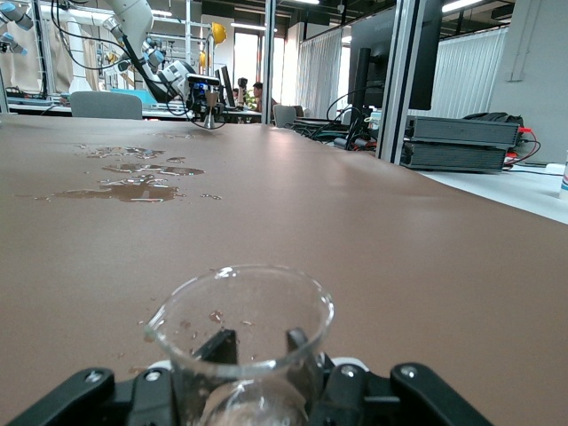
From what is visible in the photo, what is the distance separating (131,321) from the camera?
0.613 ft

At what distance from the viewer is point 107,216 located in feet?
1.119

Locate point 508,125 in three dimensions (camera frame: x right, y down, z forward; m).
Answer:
(0.519, -0.207, 0.791)

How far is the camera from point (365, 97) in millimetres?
1291

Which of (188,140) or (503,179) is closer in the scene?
(503,179)

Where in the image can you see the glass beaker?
[239, 311]

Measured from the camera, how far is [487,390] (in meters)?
0.156

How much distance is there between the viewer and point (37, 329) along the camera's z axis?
175mm

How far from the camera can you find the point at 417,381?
0.349 ft

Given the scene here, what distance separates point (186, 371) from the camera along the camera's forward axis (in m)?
0.112

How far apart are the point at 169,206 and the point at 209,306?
0.235 metres

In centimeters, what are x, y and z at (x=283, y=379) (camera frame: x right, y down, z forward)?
(-0.1, 5.4, 11.1)

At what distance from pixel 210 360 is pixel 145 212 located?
0.263 metres

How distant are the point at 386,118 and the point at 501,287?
524 mm

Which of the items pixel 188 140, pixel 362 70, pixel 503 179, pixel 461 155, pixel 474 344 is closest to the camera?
pixel 474 344

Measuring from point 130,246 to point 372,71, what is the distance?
120.1cm

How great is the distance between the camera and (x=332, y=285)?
0.788 feet

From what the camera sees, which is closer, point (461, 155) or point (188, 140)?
point (461, 155)
